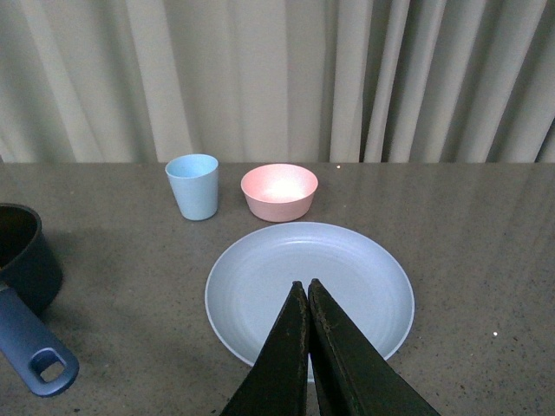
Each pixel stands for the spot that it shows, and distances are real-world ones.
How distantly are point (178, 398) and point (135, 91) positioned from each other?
555mm

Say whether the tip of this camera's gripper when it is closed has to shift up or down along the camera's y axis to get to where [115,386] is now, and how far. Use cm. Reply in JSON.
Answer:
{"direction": "down", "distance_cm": 13.8}

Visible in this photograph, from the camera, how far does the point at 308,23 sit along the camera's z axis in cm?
56.1

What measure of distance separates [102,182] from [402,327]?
561mm

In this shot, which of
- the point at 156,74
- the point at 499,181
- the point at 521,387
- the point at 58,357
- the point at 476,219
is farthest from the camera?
the point at 499,181

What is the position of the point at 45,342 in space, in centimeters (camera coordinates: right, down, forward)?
(-16.8, 9.5, 24.7)

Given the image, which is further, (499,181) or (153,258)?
(499,181)

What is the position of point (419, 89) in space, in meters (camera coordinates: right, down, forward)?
(0.244, -0.211, 0.591)

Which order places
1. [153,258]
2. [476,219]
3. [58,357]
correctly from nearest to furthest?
[58,357]
[153,258]
[476,219]

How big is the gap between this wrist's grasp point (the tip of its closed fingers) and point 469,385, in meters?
0.300

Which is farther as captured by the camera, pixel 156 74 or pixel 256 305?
pixel 156 74

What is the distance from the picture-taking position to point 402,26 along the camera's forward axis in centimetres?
53.8

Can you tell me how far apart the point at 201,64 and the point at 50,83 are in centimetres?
27.4

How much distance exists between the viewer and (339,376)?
6.6 centimetres

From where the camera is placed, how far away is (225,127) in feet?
2.265

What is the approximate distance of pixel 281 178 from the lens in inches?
23.01

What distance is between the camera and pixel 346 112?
62.9 cm

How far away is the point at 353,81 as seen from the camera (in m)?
0.591

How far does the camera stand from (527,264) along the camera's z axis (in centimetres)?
44.4

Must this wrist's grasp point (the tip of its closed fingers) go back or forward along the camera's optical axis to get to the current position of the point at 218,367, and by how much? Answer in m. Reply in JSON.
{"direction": "forward", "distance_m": 0.227}

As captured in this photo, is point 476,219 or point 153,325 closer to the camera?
point 153,325

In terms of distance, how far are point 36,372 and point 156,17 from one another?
51.2 centimetres

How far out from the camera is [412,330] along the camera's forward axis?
1.181 ft

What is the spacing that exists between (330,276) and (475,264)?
0.635 ft

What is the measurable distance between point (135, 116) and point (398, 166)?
53.1cm

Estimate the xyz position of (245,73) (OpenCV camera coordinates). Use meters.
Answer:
(-0.055, -0.239, 0.593)

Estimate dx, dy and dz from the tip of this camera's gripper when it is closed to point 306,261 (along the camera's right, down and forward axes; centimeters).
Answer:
(2.9, 4.0, 34.1)
